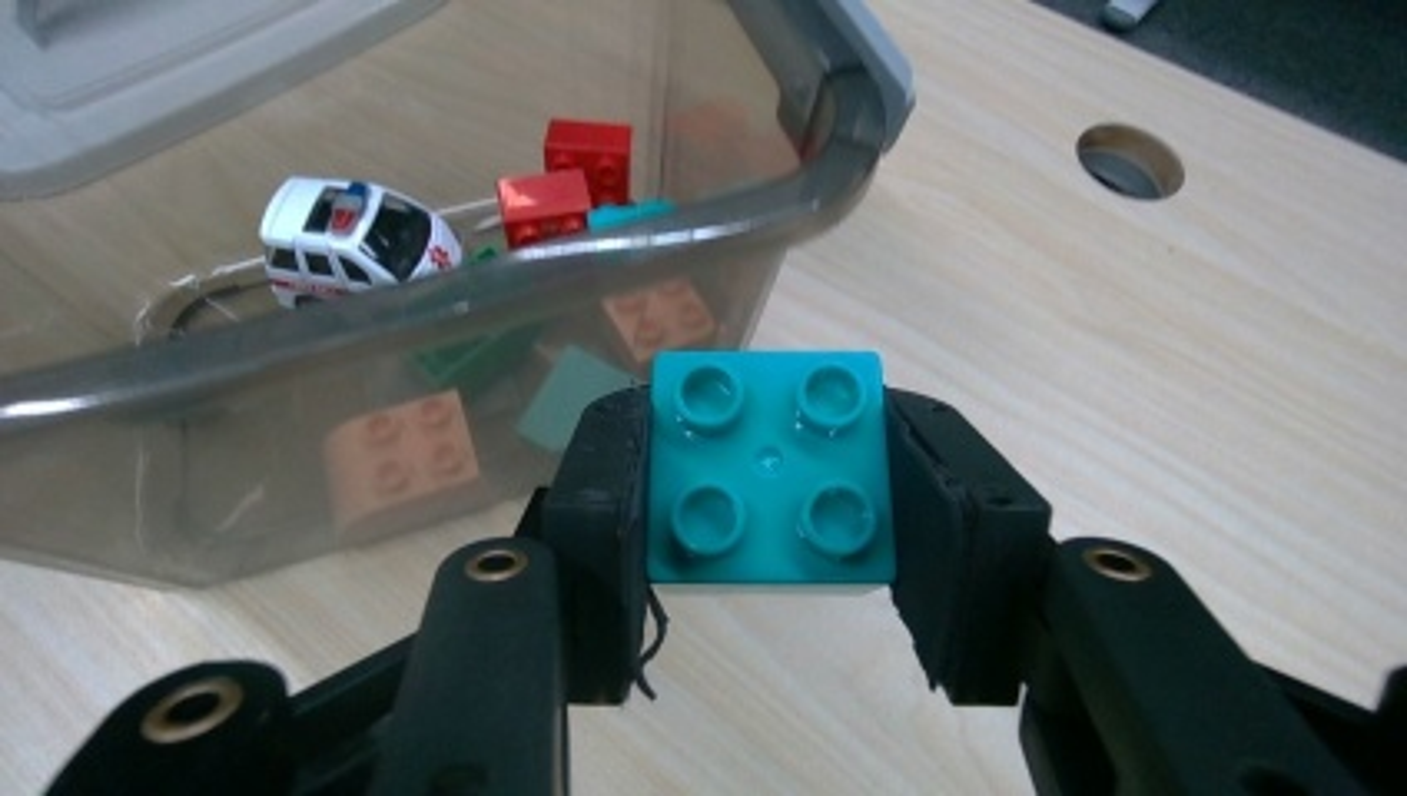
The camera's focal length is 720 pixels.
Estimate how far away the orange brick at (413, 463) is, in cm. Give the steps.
Actual size ≈ 3.6 cm
Edge pixels: (329, 486), (473, 447)
Size in the image = sqrt((473 - 329)^2 + (486 - 447)^2) = 149 px
Depth = focal length * actual size / size in the image = 720 * 3.6 / 149 = 17.4 cm
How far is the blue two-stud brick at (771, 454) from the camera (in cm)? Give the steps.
Actual size ≈ 3.1 cm
Edge pixels: (771, 353), (771, 582)
Size in the image = 582 - 353 = 229 px
Depth = focal length * actual size / size in the image = 720 * 3.1 / 229 = 9.7 cm
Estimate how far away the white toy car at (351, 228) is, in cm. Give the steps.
Actual size ≈ 5.1 cm
Edge pixels: (268, 247), (426, 212)
Size in the image = sqrt((426 - 268)^2 + (247 - 212)^2) = 162 px
Depth = focal length * actual size / size in the image = 720 * 5.1 / 162 = 22.7 cm
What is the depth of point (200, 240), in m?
0.281
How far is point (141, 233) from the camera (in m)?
0.282
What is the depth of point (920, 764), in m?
0.207
